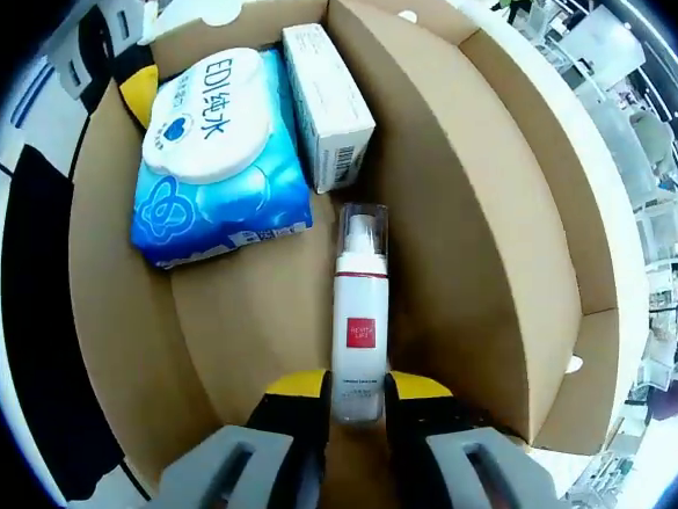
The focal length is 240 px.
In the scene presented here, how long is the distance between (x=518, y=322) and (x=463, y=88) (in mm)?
132

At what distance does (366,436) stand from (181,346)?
136 mm

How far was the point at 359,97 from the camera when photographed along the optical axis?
103 millimetres

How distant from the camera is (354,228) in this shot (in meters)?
0.133

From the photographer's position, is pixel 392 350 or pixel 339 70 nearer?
pixel 339 70

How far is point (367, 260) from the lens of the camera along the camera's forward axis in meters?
0.128

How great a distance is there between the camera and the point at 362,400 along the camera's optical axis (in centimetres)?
10.6

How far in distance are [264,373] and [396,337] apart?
0.283ft

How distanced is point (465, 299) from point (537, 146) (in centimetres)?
16.9

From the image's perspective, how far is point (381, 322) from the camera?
0.399ft

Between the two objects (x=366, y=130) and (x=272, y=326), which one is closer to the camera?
(x=366, y=130)

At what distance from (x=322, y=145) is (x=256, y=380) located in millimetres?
138

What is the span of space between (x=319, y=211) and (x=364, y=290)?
0.063 m

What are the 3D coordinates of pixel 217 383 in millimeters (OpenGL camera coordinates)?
(-79, -81, -127)

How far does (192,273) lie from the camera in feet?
0.456

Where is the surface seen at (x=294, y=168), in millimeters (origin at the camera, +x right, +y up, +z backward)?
(-21, 40, -109)

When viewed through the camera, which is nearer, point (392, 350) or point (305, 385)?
point (305, 385)

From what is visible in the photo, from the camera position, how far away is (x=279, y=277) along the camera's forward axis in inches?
5.76

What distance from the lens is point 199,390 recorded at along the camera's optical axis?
0.120 metres

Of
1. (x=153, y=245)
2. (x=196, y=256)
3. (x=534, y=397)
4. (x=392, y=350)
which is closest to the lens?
(x=534, y=397)

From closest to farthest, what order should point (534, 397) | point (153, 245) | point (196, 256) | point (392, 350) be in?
point (534, 397) < point (153, 245) < point (196, 256) < point (392, 350)

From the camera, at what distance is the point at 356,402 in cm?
10.5

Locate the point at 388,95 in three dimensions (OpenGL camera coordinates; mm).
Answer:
(23, 75, -96)
